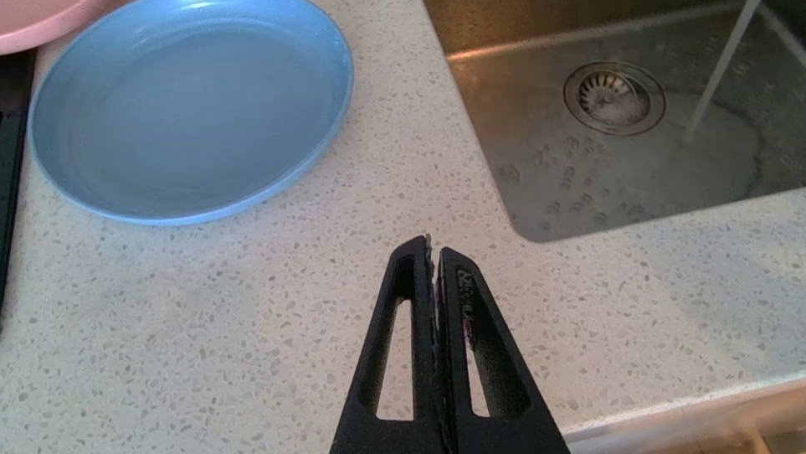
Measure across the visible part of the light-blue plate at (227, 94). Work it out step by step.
Actual span ~ 19.6 cm
Edges: (30, 144), (351, 64)
Span in the image = sqrt((351 - 30)**2 + (144 - 64)**2) = 331 px
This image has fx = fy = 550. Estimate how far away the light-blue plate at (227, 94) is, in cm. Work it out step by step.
Depth = focal length * actual span / span in the image = 550 * 19.6 / 331 = 32.6 cm
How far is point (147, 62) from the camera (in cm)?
36.8
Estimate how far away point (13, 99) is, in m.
0.361
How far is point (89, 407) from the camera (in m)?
0.264
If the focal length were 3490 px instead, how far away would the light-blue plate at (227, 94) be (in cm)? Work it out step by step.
Depth = focal length * actual span / span in the image = 3490 * 19.6 / 331 = 206.7 cm
